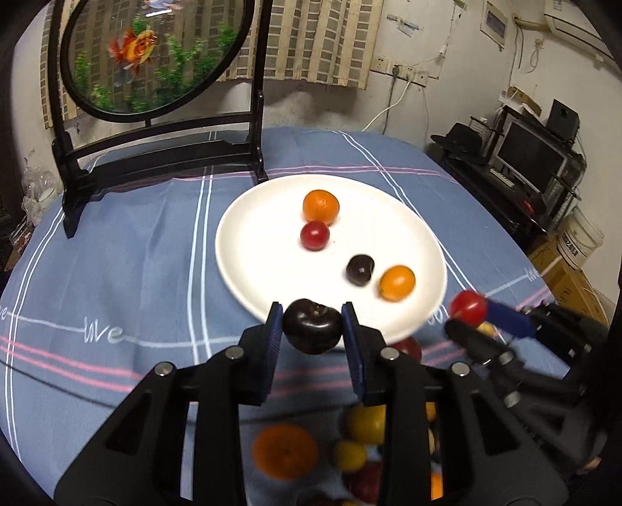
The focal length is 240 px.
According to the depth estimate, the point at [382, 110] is 96.9 centimetres from the camera.
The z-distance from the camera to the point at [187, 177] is 34.9 centimetres.
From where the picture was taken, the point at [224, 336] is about 18.6 centimetres away.
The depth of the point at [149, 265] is 21.9 centimetres.
